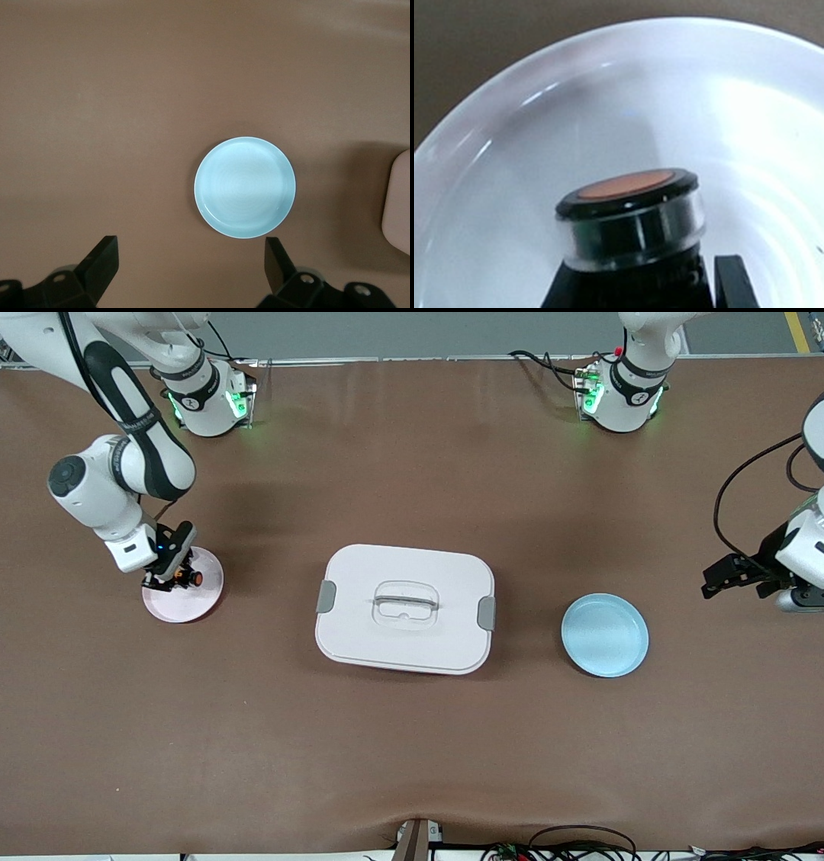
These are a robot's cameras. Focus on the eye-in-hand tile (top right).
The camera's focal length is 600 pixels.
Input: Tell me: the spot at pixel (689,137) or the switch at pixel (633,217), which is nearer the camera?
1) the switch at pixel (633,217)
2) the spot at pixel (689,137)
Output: 1)
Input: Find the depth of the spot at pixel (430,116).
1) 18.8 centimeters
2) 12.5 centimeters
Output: 1)
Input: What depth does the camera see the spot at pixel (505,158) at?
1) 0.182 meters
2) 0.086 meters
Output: 1)
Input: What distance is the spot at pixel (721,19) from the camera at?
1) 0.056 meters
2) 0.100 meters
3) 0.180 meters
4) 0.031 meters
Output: 3)
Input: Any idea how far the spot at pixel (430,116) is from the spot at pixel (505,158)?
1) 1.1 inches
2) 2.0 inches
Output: 1)
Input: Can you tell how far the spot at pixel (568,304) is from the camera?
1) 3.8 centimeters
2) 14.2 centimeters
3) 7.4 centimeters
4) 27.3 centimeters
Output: 2)
